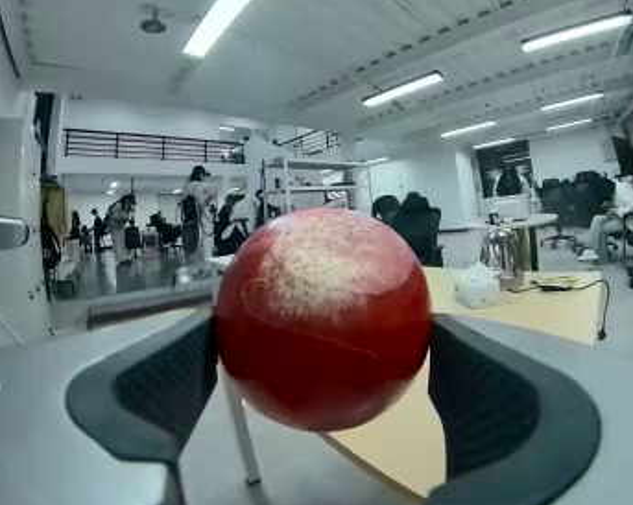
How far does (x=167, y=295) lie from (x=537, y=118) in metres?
6.575

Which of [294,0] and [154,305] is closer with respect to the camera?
[294,0]

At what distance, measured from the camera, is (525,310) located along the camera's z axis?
68.3cm

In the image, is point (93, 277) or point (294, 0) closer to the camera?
point (294, 0)

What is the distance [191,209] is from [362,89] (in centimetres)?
325.8

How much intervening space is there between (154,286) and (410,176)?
16.444 ft

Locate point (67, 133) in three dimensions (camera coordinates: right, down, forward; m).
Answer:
(-6.850, -2.757, 5.621)

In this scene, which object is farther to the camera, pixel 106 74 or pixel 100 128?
pixel 100 128

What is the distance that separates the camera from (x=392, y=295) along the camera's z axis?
7.5 cm

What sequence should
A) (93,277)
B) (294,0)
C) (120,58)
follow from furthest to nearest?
(93,277) > (120,58) > (294,0)

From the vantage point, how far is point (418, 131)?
16.719ft

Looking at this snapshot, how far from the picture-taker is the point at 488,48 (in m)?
2.489

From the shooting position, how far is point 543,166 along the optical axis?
417.4 cm

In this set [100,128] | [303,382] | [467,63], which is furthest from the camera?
[100,128]

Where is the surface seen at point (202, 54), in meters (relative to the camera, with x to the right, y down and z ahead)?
(-1.000, -1.611, 1.850)

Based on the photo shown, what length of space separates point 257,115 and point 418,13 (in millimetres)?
2819

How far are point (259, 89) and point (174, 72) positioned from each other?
3.965 ft

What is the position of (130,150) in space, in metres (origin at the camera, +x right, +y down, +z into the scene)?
(-5.222, -2.561, 6.532)

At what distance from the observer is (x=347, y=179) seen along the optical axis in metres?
5.094

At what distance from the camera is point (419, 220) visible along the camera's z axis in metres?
2.751

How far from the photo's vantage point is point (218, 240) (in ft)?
14.124

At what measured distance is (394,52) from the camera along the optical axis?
2624 mm

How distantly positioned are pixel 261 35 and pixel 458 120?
4216 mm
